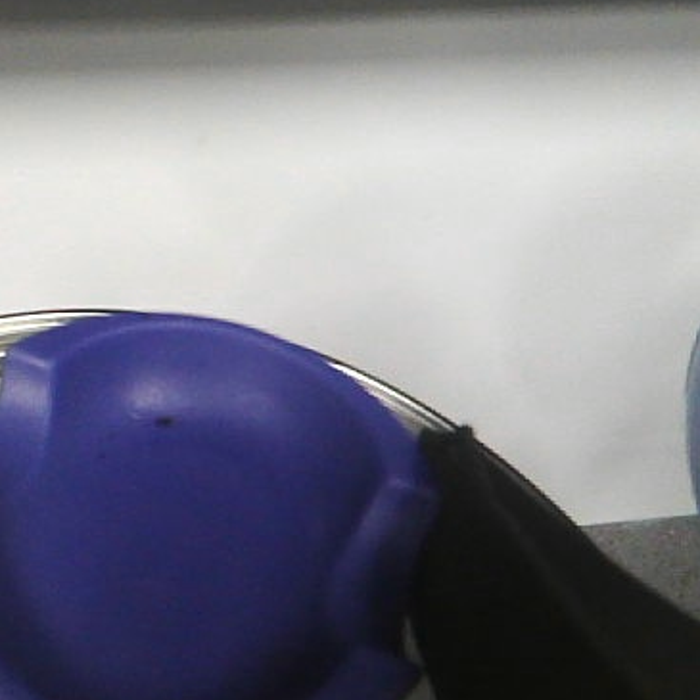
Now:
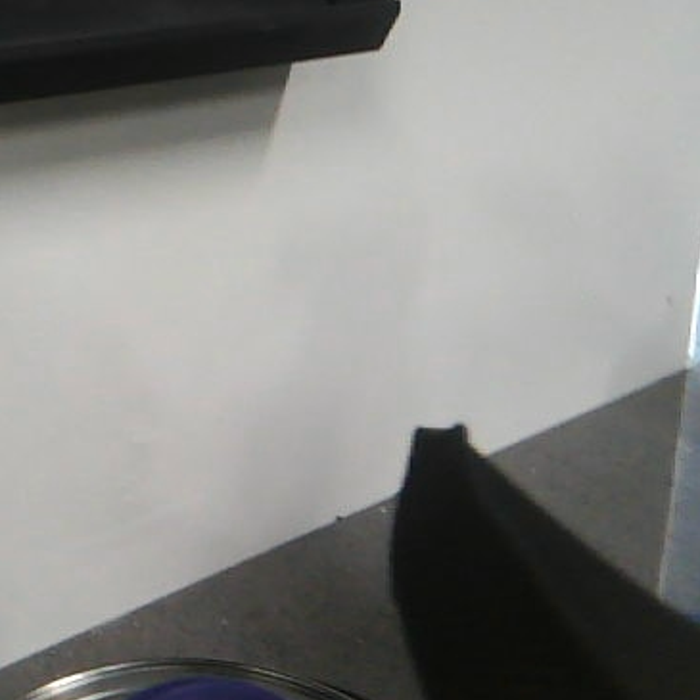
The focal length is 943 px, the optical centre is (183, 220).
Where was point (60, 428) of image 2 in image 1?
[656, 329]
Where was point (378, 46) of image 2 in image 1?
out of view
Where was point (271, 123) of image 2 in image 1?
out of view
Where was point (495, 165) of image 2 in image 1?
out of view
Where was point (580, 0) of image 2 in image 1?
out of view
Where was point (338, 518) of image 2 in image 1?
out of view
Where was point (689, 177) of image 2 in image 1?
out of view
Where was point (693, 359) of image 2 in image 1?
out of view
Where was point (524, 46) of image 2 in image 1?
out of view
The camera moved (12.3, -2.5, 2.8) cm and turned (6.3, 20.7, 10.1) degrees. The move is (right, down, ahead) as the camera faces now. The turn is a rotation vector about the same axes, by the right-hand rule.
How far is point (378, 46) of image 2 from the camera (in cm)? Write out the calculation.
Same point in image 1: out of view, so can't triangulate
Depth by eye ≈ 42.1 cm
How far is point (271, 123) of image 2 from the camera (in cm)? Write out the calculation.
Same point in image 1: out of view, so can't triangulate
Depth by eye ≈ 48.6 cm
